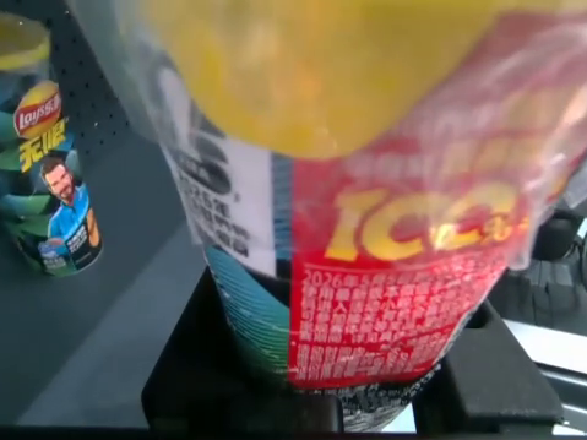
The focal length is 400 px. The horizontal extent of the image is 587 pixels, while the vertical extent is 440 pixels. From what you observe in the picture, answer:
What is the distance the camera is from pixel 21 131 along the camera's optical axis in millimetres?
275

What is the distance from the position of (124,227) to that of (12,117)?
0.17 m

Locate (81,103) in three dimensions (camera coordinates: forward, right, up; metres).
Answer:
(0.456, -0.238, 0.131)

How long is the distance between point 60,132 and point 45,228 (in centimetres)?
7.6

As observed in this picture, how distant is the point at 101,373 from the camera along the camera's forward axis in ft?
0.98

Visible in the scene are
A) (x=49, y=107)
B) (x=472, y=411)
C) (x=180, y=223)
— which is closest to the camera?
(x=472, y=411)

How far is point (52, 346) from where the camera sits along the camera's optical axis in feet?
1.02

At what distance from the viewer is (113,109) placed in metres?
0.51

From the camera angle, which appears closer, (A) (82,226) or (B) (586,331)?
(A) (82,226)

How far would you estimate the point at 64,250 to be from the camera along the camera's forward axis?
341mm

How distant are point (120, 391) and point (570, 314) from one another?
0.47 metres

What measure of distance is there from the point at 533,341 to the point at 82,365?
43.4 cm

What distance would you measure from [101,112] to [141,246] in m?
0.20

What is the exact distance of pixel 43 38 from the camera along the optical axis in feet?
0.87

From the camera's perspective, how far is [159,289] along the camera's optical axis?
0.37m

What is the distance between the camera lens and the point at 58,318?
32.9cm

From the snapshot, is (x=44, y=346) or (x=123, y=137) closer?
(x=44, y=346)

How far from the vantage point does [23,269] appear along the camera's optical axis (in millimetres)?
357

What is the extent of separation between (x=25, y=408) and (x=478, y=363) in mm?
313

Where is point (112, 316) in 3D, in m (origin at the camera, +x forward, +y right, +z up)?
(0.338, -0.152, -0.081)

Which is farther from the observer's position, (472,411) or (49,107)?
(49,107)

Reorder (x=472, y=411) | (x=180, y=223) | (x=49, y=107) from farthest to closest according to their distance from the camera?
(x=180, y=223), (x=49, y=107), (x=472, y=411)

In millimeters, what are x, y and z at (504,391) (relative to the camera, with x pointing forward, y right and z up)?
(67, 35, -29)
